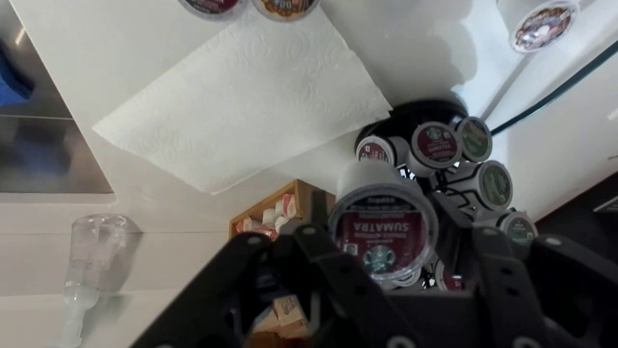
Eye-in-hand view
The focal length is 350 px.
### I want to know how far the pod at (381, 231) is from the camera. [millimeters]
Around 153 millimeters.

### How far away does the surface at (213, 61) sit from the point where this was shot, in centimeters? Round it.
Around 33 centimeters.

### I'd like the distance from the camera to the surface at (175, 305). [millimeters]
That's 88 millimeters.

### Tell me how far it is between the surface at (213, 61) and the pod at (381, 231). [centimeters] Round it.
I get 25 centimeters.

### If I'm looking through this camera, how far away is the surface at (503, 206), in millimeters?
Around 343 millimeters.

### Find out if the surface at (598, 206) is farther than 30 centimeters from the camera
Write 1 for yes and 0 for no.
1

